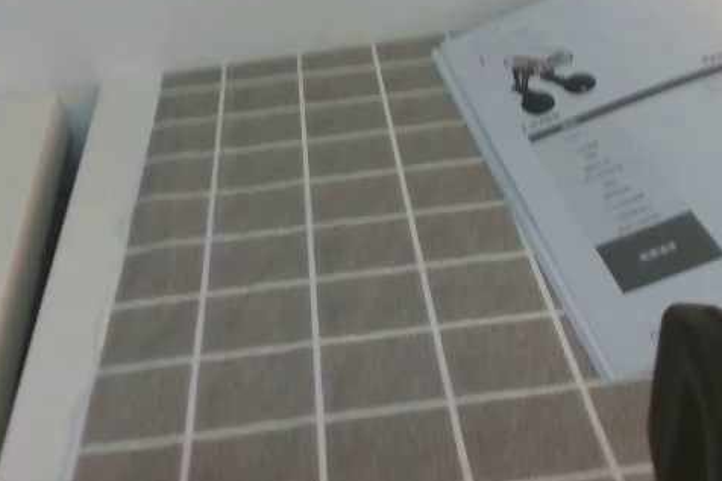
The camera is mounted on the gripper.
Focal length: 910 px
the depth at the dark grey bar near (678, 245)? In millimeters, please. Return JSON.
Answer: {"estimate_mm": 388}
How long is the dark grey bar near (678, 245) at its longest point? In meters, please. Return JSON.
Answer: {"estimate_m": 0.043}
